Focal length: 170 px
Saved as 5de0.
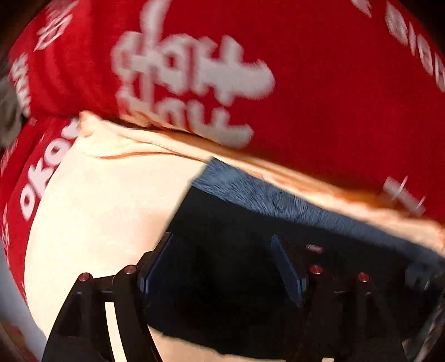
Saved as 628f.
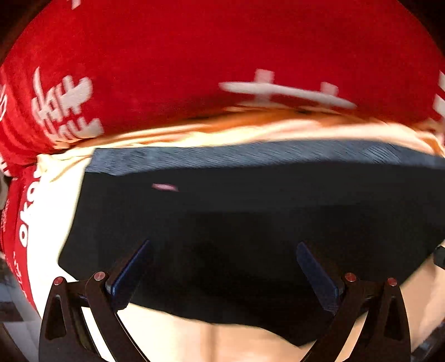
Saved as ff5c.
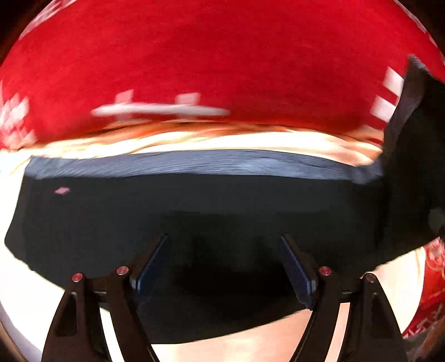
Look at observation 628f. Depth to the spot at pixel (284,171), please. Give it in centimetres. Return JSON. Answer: {"answer_cm": 15.6}
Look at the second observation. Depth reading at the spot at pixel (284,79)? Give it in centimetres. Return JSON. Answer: {"answer_cm": 13.5}
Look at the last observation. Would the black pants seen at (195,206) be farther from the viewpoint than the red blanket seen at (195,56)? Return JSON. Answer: {"answer": true}
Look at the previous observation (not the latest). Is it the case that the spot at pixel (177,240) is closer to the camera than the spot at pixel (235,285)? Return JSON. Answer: {"answer": false}
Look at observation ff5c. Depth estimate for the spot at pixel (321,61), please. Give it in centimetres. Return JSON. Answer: {"answer_cm": 9.3}
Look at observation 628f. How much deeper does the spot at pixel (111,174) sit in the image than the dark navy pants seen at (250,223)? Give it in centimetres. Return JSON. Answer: {"answer_cm": 3.5}
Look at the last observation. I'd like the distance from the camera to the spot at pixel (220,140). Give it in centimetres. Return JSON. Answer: {"answer_cm": 18.3}
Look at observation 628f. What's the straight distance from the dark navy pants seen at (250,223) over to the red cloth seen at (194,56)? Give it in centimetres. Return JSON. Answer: {"answer_cm": 15.8}
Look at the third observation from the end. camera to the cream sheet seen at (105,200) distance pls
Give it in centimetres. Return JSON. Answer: {"answer_cm": 17.8}
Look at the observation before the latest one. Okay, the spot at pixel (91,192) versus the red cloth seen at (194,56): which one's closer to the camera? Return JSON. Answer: {"answer": "red cloth seen at (194,56)"}
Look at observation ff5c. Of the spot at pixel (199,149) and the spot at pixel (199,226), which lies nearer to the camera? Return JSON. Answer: {"answer": "spot at pixel (199,226)"}
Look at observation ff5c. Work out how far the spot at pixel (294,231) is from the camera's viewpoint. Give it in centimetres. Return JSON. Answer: {"answer_cm": 15.3}
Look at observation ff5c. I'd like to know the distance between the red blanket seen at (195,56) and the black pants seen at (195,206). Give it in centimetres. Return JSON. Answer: {"answer_cm": 13.2}
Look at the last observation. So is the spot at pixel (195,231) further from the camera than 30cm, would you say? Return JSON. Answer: {"answer": false}
